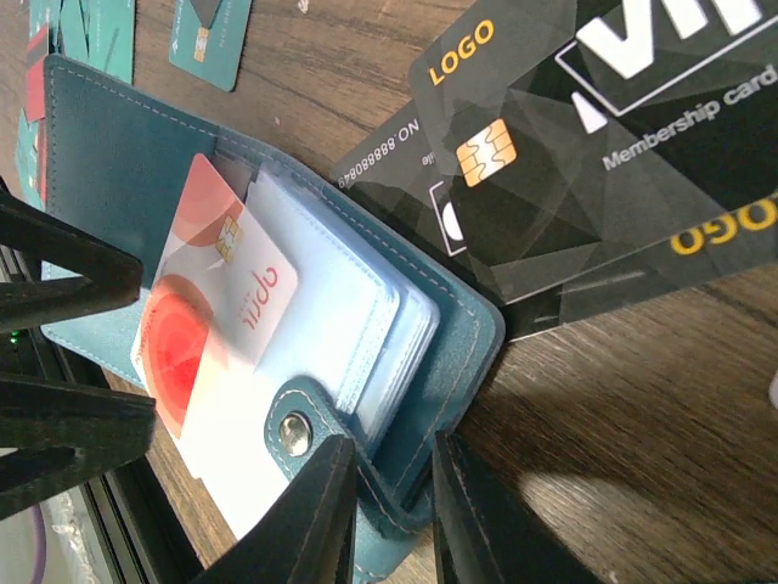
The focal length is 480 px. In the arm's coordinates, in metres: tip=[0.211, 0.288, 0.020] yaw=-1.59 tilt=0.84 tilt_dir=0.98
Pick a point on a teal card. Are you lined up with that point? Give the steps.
Teal card: pixel (207, 54)
Where the gripper would land if lowered vertically: (394, 463)
Offset right in the picture ≈ -0.092 m
Offset up in the picture ≈ 0.114 m
Picture right, in the arm's axes = (cos(yaw), sin(yaw)) = (cos(-1.59), sin(-1.59)) = (-0.019, -1.000)
Picture up, in the arm's axes = (-sin(yaw), cos(yaw)) = (1.000, -0.019)
Move = offset right × picture right + offset up × picture up = -0.092 × (-0.019, -1.000) + 0.114 × (1.000, -0.019) = (0.116, 0.090) m
Goal = tip + move = (0.211, 0.288) + (0.116, 0.090) = (0.327, 0.378) m
Length of the move = √(0.116² + 0.090²) = 0.147 m
Lined up (within 0.02 m)? 0.147 ≥ 0.02, so no
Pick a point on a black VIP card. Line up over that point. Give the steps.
Black VIP card: pixel (587, 140)
Where the gripper would land if lowered vertically: (394, 463)
Offset right in the picture ≈ 0.035 m
Offset up in the picture ≈ 0.059 m
Picture right, in the arm's axes = (cos(yaw), sin(yaw)) = (cos(-1.59), sin(-1.59)) = (-0.019, -1.000)
Picture up, in the arm's axes = (-sin(yaw), cos(yaw)) = (1.000, -0.019)
Move = offset right × picture right + offset up × picture up = 0.035 × (-0.019, -1.000) + 0.059 × (1.000, -0.019) = (0.058, -0.036) m
Goal = tip + move = (0.211, 0.288) + (0.058, -0.036) = (0.269, 0.252) m
Length of the move = √(0.058² + (-0.036)²) = 0.068 m
Lined up already (within 0.02 m)? 0.068 ≥ 0.02, so no
